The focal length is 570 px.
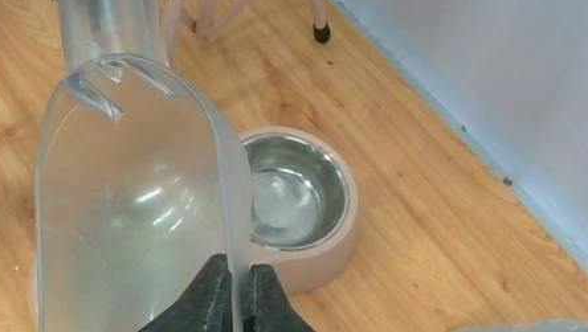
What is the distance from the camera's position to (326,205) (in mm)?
527

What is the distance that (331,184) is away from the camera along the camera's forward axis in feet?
1.747

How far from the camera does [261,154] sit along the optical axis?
0.535m

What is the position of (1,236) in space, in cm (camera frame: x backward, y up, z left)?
(-47.6, -6.1, 25.4)

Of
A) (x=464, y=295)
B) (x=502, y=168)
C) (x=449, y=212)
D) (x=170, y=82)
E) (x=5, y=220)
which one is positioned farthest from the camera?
(x=502, y=168)

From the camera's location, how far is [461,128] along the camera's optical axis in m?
0.670

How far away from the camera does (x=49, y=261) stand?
153 millimetres

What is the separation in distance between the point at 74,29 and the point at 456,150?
54.5cm

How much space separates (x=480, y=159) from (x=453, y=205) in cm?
7.7

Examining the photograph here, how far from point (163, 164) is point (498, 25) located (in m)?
0.514

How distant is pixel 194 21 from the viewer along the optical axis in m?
0.622

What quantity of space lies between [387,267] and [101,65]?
43.8 cm

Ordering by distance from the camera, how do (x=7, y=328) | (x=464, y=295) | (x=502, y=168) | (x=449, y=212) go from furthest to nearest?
(x=502, y=168), (x=449, y=212), (x=464, y=295), (x=7, y=328)

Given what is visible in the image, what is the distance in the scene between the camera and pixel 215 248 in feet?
0.509

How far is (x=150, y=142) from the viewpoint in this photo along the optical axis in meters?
0.158

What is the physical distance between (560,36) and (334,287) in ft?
1.029

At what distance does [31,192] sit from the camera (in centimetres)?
50.5

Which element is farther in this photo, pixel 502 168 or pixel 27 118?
pixel 502 168

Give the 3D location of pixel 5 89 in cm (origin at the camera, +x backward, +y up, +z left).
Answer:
(-56.0, 7.7, 29.0)

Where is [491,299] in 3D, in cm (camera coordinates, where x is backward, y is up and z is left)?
(-54.9, -13.0, -19.0)

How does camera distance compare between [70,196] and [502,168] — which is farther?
[502,168]

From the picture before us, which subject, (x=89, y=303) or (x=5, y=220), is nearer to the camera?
(x=89, y=303)

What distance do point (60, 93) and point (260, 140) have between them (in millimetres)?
382
